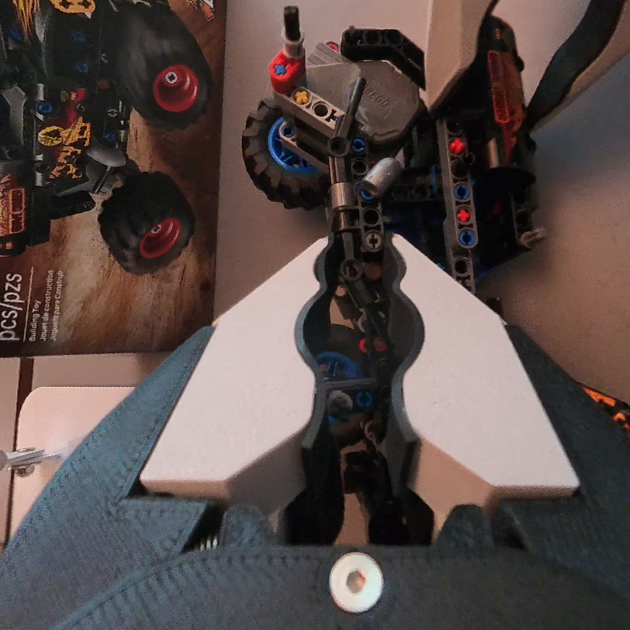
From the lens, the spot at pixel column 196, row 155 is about 25.6cm away.
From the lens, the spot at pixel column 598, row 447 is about 6.5cm away.
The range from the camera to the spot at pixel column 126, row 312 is 22.1cm.
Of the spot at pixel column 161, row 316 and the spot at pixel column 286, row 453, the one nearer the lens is the spot at pixel column 286, row 453.
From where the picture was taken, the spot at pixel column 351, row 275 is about 13.3cm away.
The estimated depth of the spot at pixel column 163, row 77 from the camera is 23.6cm.
